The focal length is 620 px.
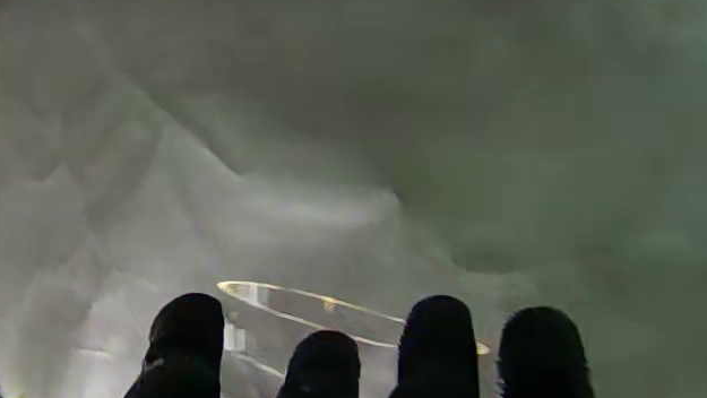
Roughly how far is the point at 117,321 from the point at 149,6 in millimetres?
501

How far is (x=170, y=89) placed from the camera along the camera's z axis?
31.73 inches

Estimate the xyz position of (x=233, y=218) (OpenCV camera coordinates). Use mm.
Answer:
(-160, 26, 806)

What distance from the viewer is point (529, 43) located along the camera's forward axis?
2.071ft

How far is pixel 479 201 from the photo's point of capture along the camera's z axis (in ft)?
2.178

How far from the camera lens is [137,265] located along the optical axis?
3.005 feet

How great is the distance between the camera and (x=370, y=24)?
0.694 m

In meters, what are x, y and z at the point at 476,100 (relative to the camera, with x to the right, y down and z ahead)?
(0.124, -0.102, 0.658)

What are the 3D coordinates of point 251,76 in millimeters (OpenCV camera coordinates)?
(-128, -152, 755)

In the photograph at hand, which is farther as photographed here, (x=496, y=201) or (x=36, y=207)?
(x=36, y=207)

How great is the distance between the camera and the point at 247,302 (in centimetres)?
83.1

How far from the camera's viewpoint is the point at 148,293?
3.010 ft

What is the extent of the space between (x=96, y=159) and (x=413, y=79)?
19.92 inches

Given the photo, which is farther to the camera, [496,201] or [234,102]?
[234,102]

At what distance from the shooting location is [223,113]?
0.777 metres

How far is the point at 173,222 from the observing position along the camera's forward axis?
0.856 metres

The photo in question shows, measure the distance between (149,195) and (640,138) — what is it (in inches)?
24.15

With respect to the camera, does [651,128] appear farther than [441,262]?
No

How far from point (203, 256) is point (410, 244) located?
12.30 inches

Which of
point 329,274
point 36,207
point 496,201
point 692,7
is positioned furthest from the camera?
point 36,207

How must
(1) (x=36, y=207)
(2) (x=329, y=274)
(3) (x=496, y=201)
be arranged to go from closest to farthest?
(3) (x=496, y=201)
(2) (x=329, y=274)
(1) (x=36, y=207)

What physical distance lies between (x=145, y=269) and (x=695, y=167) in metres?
0.707

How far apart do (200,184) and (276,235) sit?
0.427 feet
